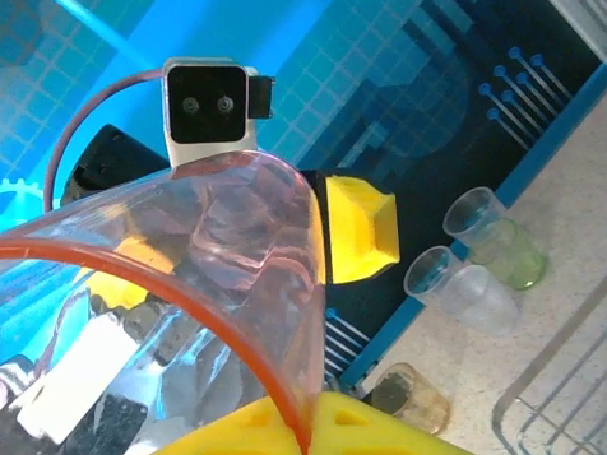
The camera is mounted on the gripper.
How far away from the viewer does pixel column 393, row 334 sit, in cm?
I'd estimate 84.8 centimetres.
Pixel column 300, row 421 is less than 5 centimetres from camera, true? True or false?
False.
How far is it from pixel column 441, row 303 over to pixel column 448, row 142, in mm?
approx 296 millimetres
